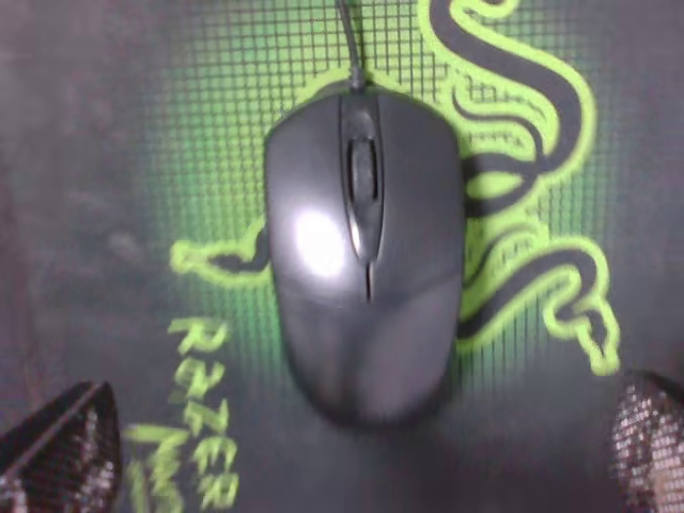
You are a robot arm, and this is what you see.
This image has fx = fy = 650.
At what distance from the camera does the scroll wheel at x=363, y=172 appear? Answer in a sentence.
Relative to the camera, the scroll wheel at x=363, y=172 sits at a depth of 182 millimeters.

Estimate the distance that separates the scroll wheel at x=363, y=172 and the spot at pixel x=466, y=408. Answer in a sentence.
The spot at pixel x=466, y=408 lies at a distance from the scroll wheel at x=363, y=172 of about 95 millimeters.

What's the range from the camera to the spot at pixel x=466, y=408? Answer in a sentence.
From the viewpoint of this photo, the spot at pixel x=466, y=408 is 227 millimeters away.

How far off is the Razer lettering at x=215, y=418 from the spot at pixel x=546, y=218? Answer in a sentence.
The 3D distance between the spot at pixel x=546, y=218 and the Razer lettering at x=215, y=418 comes to 131 millimeters.

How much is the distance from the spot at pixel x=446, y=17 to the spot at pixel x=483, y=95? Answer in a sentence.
The segment joining the spot at pixel x=446, y=17 and the spot at pixel x=483, y=95 has a length of 26 millimeters.

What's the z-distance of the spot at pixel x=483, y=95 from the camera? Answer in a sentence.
From where the picture was taken, the spot at pixel x=483, y=95 is about 202 millimeters away.

